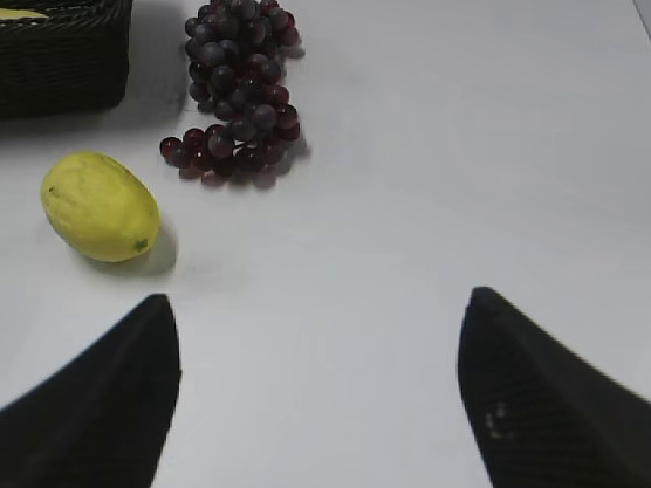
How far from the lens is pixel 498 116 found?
1.598 feet

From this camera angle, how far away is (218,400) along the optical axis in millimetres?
349

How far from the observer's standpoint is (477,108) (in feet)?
1.616

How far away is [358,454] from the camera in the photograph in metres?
0.330

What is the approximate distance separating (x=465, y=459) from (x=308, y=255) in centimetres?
16.4

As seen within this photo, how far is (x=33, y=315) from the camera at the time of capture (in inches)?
14.94

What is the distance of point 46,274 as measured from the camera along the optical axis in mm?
398

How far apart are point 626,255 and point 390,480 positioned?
23.1cm

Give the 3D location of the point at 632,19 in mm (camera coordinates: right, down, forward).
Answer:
(307, -225, 568)

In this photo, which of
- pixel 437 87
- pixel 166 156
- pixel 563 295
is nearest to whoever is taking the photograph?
pixel 563 295

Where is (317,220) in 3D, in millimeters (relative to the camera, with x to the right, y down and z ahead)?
(-6, -17, 425)

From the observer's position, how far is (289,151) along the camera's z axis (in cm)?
46.3

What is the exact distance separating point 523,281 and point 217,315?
8.22 inches

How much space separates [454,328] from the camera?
0.377 m

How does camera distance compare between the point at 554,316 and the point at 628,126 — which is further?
the point at 628,126

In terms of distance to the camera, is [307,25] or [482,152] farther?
[307,25]

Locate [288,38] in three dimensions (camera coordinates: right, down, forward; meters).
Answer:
(-0.033, -0.187, 0.516)

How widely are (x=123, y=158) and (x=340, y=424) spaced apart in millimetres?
270

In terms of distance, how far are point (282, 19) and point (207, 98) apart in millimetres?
102

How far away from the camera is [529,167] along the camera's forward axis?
454 millimetres

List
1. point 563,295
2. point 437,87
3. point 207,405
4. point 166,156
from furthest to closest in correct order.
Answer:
1. point 437,87
2. point 166,156
3. point 563,295
4. point 207,405

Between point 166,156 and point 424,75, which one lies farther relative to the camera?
point 424,75

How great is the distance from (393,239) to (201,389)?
166 millimetres
